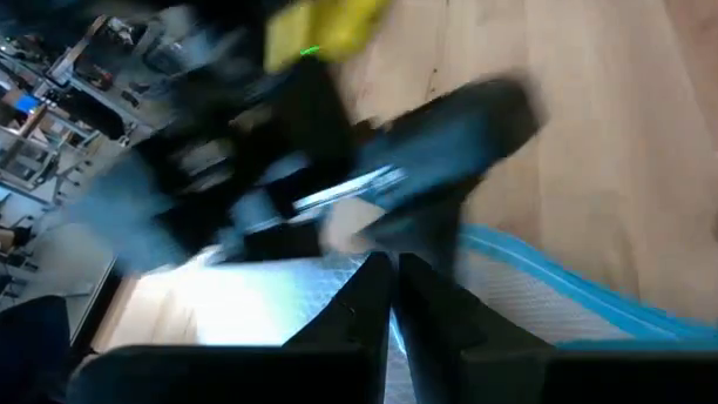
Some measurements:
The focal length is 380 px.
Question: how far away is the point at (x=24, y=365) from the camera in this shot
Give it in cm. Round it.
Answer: About 34 cm.

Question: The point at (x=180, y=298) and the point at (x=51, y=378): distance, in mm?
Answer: About 131 mm.

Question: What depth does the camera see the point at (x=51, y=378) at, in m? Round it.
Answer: About 0.35 m.

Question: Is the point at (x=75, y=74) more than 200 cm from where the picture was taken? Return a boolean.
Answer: True

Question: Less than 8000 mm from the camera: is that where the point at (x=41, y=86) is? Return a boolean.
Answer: True

